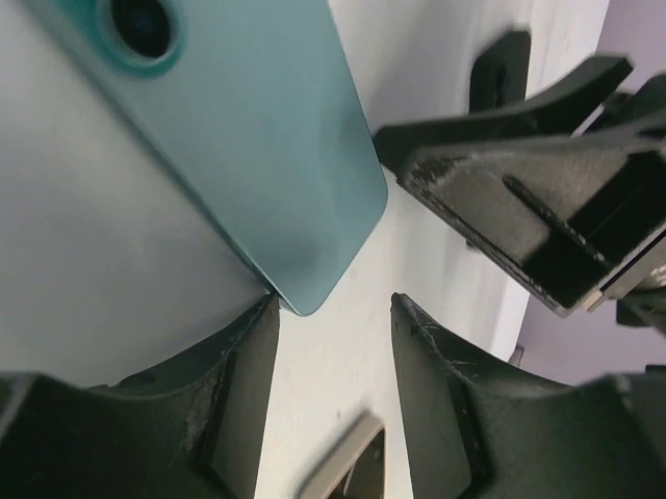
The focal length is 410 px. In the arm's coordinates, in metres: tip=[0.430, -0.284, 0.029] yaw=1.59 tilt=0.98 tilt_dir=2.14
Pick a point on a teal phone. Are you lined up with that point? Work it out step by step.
Teal phone: at (236, 88)
Going straight down, the gripper lands at: (298, 287)
Error right in the image ~ -0.021 m
Error up in the image ~ 0.073 m
Image right, in the arm's axes = (cos(yaw), sin(yaw)) = (cos(1.59), sin(1.59)) = (-0.019, 1.000)
Image up, in the arm's axes = (-sin(yaw), cos(yaw)) = (-1.000, -0.019)
Move = error right * image right + error up * image up = -0.021 * (-0.019, 1.000) + 0.073 * (-1.000, -0.019) = (-0.073, -0.022) m
Goal = tip + move = (0.430, -0.284) + (-0.073, -0.022) = (0.357, -0.306) m
Distance to move = sqrt((-0.073)**2 + (-0.022)**2) = 0.076 m
Lined up (within 0.02 m)? 0.076 >= 0.02, so no
